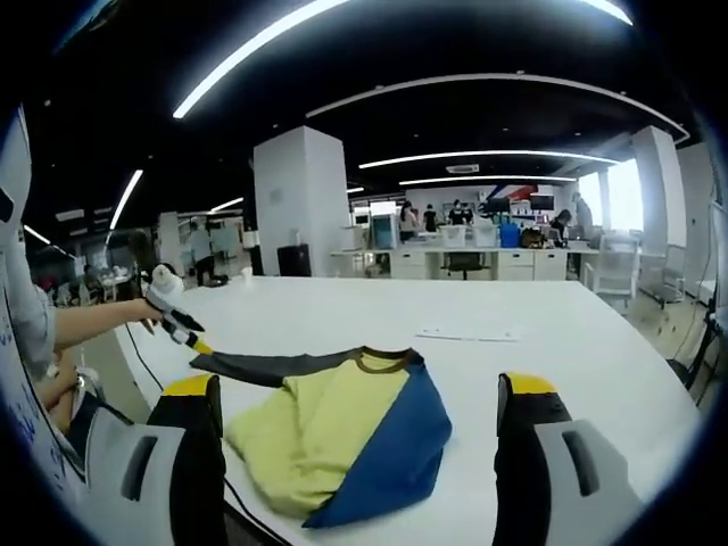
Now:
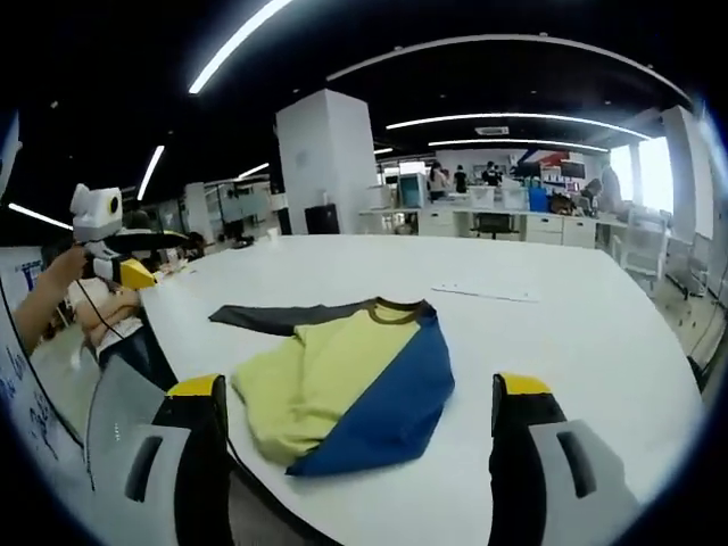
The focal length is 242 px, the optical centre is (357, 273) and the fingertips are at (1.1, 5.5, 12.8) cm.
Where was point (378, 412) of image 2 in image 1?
[383, 460]
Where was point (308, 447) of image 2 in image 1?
[322, 500]
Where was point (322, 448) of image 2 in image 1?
[335, 500]
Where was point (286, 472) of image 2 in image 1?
[302, 525]
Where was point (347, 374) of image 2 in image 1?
[346, 427]
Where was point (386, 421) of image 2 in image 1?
[392, 468]
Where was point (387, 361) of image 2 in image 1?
[383, 410]
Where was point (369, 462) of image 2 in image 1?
[382, 508]
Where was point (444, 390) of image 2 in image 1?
[442, 434]
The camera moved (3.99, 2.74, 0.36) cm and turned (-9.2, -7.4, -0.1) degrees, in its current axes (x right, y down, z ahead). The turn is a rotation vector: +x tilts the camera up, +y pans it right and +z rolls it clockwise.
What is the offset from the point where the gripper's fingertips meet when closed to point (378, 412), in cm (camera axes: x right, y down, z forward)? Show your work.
Match in image 1: (383, 460)
Lens distortion: too large to triangulate
Depth ≈ 25.5 cm
Right of the camera ≈ 2.4 cm
Down from the camera ≈ 16.6 cm
Offset = (right, down, depth) − fingertips = (2.4, 16.6, 25.5) − (1.1, 5.5, 12.8) = (1.3, 11.1, 12.7) cm
Between the fingers? no
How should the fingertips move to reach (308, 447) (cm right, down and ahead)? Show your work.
Match in image 1: (322, 500)
Lens distortion: significant, but it mostly cancels in the depth
With the camera's turn undone = (322, 500) rotated by (9.2, 7.4, 0.1) degrees = (356, 434)
Disparity in x = 356 − 308 = 48 px
Pixels from centre = 356 − 357 = -1 px
Depth = (focal length × move right − pixels from centre × move ahead) ÷ disparity = (242 × 3.99 − (-1) × 0.36) ÷ 48 = (965.58 − (-0.36)) ÷ 48 = 965.94 ÷ 48 = 20.1 cm
Right of the camera ≈ -5.1 cm
Down from the camera ≈ 18.2 cm
Offset = (right, down, depth) − fingertips = (-5.1, 18.2, 20.1) − (1.1, 5.5, 12.8) = (-6.2, 12.7, 7.3) cm
Between the fingers? no
